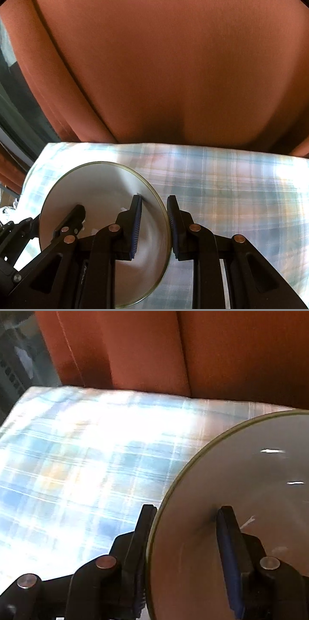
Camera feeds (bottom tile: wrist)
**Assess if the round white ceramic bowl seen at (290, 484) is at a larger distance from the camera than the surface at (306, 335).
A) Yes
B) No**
B

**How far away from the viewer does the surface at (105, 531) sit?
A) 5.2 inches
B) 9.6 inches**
B

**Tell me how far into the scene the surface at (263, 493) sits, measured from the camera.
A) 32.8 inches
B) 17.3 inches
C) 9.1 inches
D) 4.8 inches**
D

